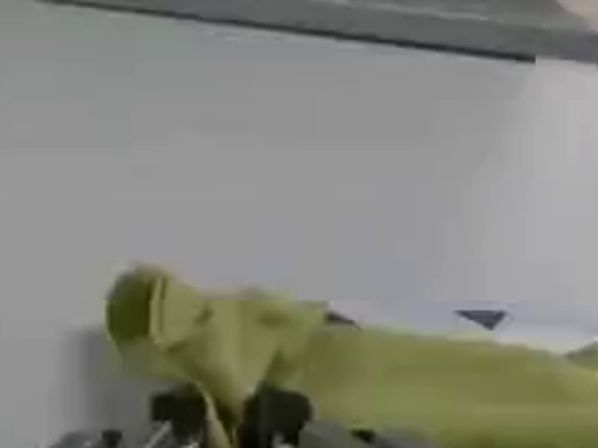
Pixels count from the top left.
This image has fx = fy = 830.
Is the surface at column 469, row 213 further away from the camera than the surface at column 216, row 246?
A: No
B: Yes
B
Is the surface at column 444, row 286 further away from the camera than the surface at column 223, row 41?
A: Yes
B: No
B
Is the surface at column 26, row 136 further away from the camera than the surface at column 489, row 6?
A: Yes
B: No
B
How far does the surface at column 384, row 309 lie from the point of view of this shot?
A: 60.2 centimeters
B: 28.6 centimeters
B
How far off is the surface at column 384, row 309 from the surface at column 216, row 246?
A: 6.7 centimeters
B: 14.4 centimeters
A
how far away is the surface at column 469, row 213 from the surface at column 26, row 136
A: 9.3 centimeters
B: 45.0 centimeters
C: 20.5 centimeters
C
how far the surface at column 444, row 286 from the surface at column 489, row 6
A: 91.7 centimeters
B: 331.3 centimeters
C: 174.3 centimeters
A
